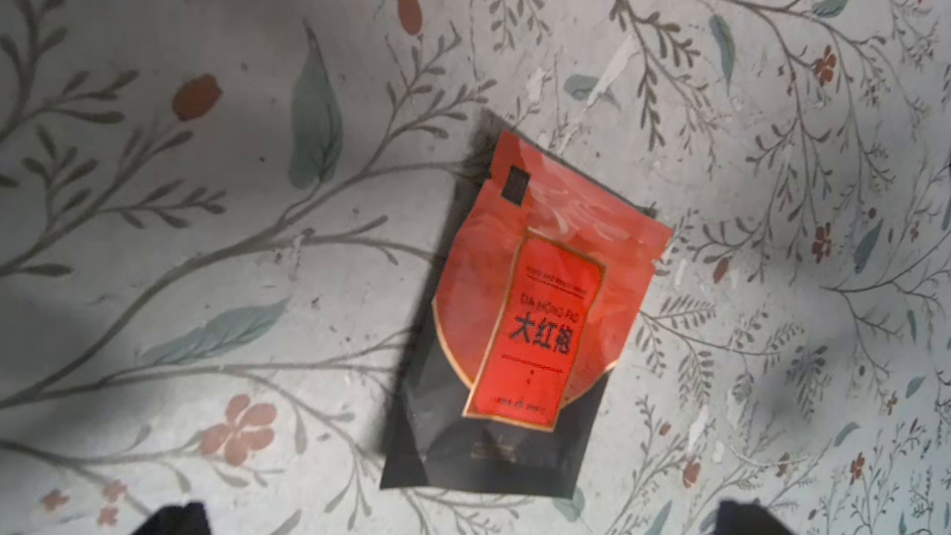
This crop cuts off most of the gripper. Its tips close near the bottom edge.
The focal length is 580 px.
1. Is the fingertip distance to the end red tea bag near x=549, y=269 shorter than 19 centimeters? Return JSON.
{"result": true}
